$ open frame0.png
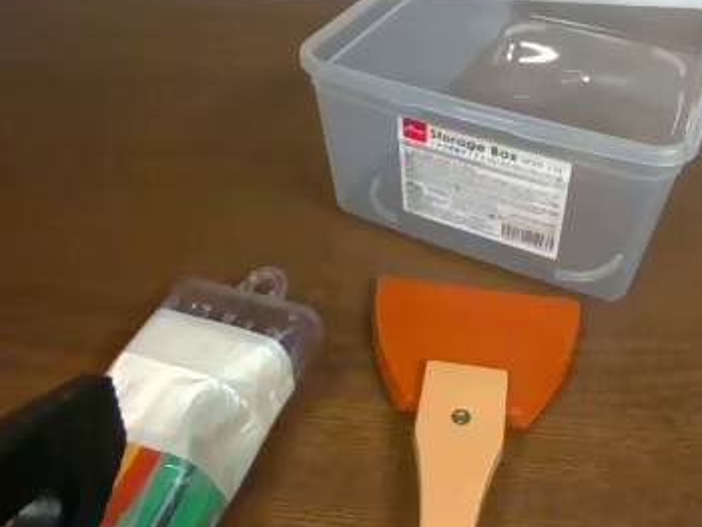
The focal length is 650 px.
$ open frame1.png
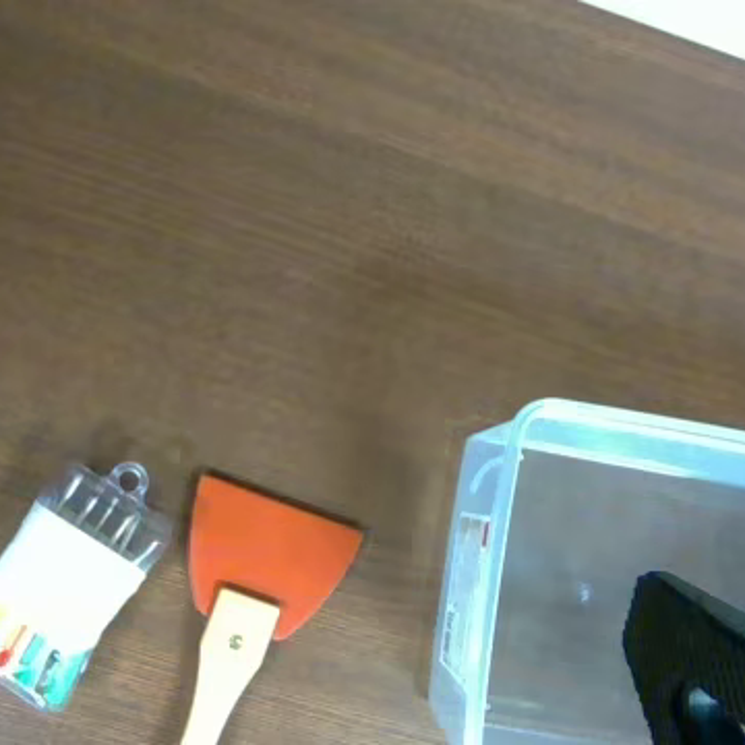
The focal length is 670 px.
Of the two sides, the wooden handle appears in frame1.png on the left.
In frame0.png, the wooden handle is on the right.
